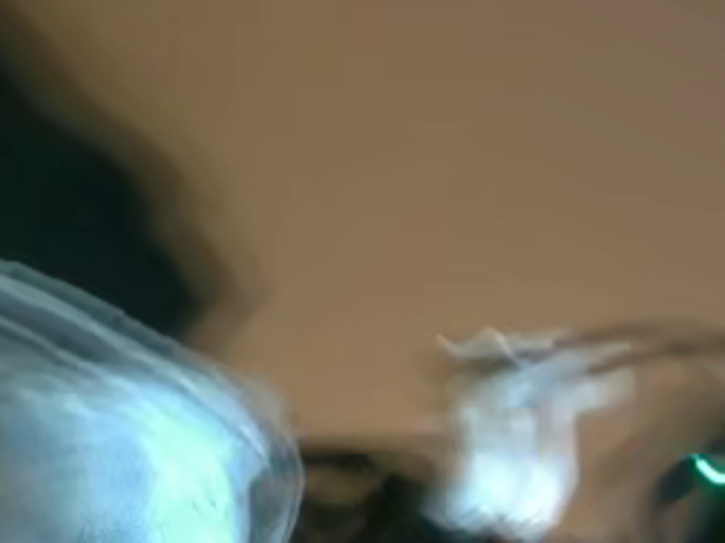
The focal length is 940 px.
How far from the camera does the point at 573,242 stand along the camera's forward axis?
691mm

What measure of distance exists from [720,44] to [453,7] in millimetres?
171

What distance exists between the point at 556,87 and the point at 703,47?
0.090 m

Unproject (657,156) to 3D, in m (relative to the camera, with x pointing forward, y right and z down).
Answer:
(0.672, 0.189, -0.074)

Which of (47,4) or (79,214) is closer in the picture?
(79,214)

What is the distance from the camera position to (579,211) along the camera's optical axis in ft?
2.256

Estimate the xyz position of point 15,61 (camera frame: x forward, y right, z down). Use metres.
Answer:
(0.700, -0.269, -0.165)

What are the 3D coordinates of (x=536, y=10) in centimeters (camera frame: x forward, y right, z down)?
(68.2, 11.3, -17.7)

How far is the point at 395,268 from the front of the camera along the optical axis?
2.371 ft

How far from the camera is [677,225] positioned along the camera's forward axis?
2.208 ft

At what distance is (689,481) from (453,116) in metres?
0.436

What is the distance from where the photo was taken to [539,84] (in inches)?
27.02

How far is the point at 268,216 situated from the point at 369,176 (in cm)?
8.6

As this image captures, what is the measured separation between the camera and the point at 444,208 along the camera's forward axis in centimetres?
71.0

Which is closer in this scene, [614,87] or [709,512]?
[709,512]

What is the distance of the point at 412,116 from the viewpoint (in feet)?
2.325

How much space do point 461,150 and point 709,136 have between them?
156 millimetres

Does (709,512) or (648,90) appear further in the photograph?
(648,90)

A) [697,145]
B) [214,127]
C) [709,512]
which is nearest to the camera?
[709,512]

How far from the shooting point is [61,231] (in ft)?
2.130

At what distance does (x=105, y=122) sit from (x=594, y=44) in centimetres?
37.0

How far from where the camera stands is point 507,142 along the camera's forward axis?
695 mm

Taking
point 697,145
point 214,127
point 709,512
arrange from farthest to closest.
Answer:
point 214,127 → point 697,145 → point 709,512
